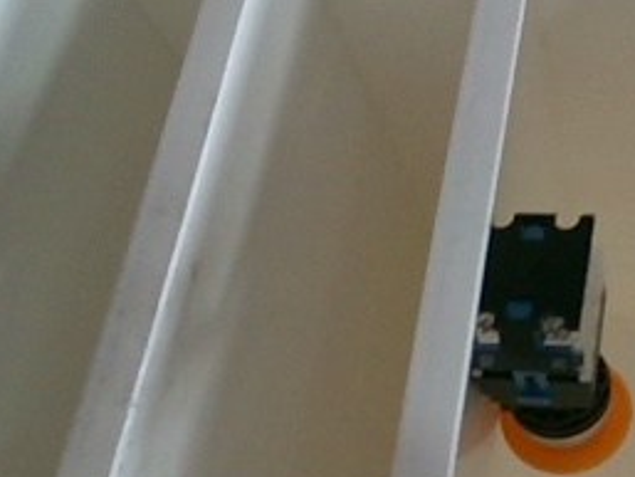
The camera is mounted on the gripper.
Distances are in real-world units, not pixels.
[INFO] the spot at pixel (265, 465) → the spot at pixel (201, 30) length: 10.4cm
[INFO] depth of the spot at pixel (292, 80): 25.6cm
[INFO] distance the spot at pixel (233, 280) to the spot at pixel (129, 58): 10.2cm
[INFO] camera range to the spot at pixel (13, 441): 26.3cm
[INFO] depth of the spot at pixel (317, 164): 26.3cm
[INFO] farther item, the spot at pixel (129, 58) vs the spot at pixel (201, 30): the spot at pixel (129, 58)
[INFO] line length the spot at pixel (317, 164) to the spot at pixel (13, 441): 10.7cm
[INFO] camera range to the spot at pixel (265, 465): 23.6cm
